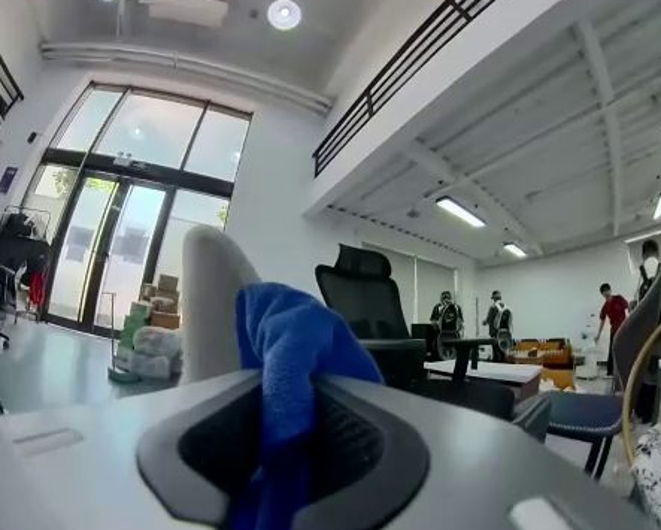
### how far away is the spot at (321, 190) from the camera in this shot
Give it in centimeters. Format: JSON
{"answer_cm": 311.9}

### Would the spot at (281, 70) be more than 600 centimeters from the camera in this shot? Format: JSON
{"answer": false}

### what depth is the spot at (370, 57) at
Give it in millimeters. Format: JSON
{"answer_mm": 2851}

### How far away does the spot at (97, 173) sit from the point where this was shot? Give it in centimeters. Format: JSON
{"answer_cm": 222.0}

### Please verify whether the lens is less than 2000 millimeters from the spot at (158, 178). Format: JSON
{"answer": false}

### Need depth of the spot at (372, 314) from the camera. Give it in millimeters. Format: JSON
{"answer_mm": 1035}

